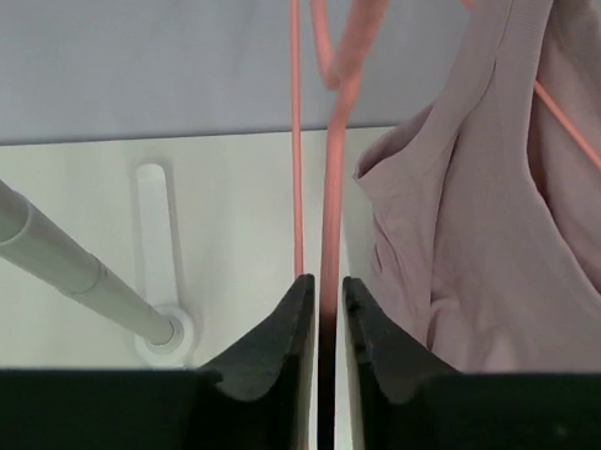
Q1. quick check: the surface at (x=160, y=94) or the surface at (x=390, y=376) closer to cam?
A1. The surface at (x=390, y=376).

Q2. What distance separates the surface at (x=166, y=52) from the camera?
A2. Around 0.435 metres.

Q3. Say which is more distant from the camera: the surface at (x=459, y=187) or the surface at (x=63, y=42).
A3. The surface at (x=63, y=42).

